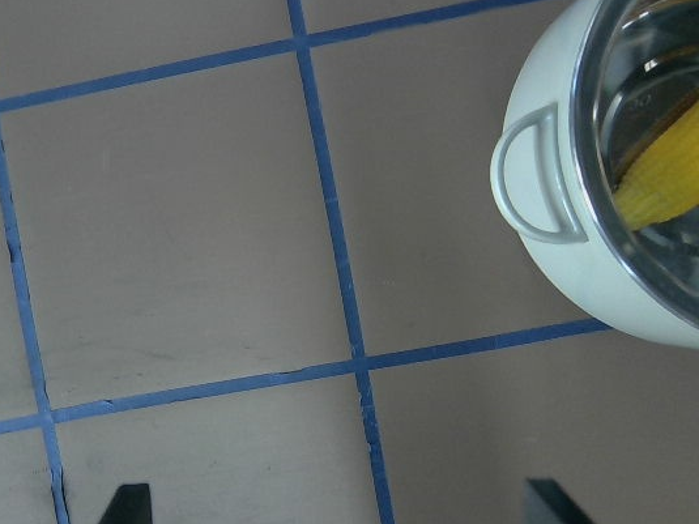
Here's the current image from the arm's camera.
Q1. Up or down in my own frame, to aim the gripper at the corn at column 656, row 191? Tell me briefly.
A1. The gripper should go up.

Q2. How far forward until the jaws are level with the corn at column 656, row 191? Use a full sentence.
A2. The gripper's remaining advance to be level with the corn at column 656, row 191 is 19.2 cm.

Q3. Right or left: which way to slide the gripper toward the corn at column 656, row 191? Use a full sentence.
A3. In this image, the corn at column 656, row 191 sits on the gripper's right.

